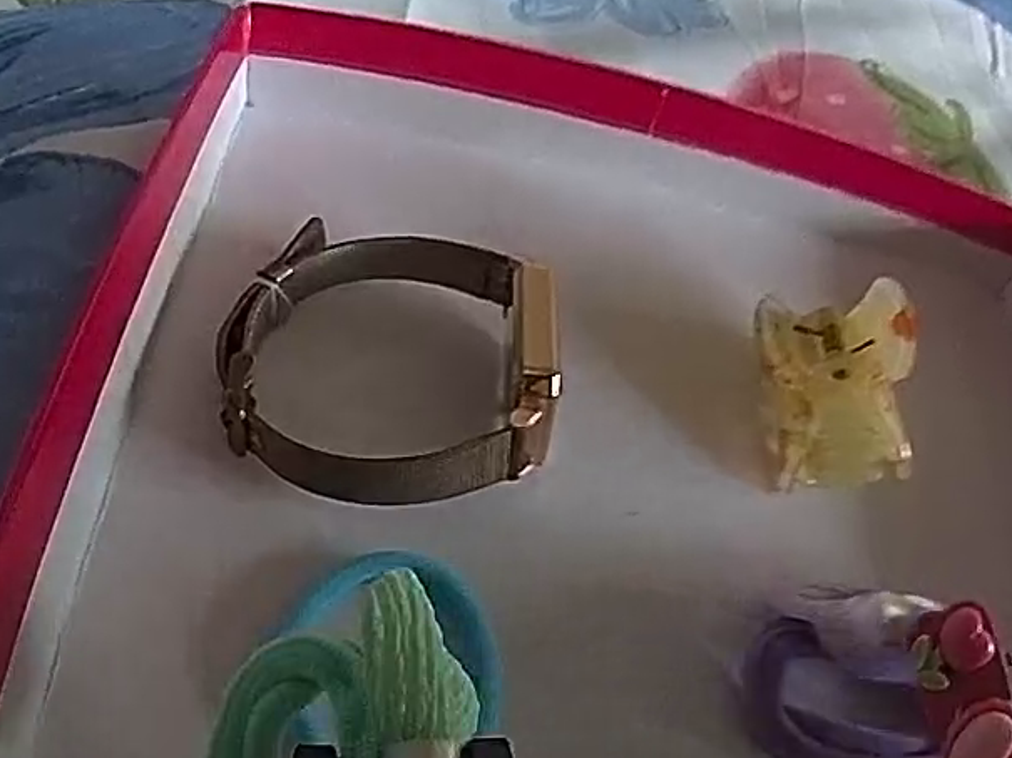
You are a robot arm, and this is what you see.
Q: Give me the range from the camera to the watch seen at <377, 479>. I need it in centimetres.
A: Its depth is about 17.0 cm.
Q: Looking at the watch seen at <377, 479>, how wide is it? I need it in centimetres.
A: 6.0 cm
